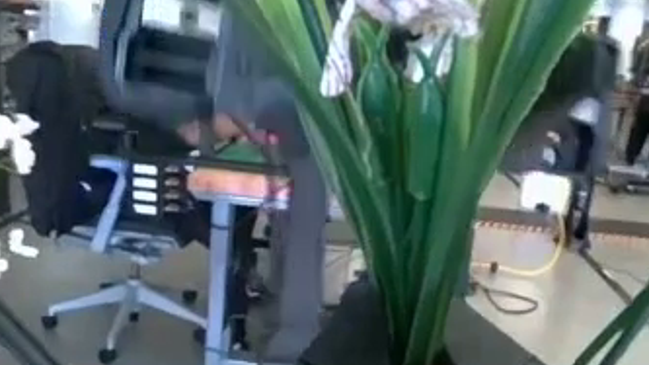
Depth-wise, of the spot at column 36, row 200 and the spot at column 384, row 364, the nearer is the spot at column 384, row 364.
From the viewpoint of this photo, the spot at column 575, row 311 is 321.2 cm away.
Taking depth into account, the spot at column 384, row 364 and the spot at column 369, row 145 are 3.3 cm apart.
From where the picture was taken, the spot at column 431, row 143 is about 9.0 cm away.
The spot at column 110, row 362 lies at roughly 230.5 cm from the camera.
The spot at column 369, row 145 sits 9.4 cm from the camera.
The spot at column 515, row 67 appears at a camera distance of 8.6 cm.
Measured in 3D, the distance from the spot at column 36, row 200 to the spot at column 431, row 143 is 230.0 cm.
